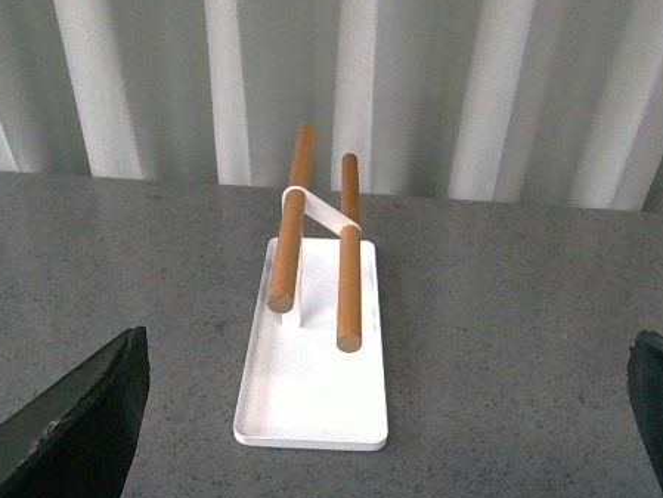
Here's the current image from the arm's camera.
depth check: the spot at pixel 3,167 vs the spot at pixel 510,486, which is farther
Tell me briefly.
Probably the spot at pixel 3,167.

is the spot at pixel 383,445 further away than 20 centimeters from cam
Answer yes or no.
Yes.

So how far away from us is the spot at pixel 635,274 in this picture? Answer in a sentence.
It's roughly 60.5 centimeters from the lens.

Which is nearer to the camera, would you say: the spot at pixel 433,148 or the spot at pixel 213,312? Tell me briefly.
The spot at pixel 213,312, it seems.

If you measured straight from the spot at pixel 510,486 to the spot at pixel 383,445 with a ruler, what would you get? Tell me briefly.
Around 8.7 centimeters.

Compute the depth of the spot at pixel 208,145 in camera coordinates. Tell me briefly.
71.5 centimeters.

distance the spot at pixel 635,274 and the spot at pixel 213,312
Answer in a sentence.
It's about 42.6 centimeters.

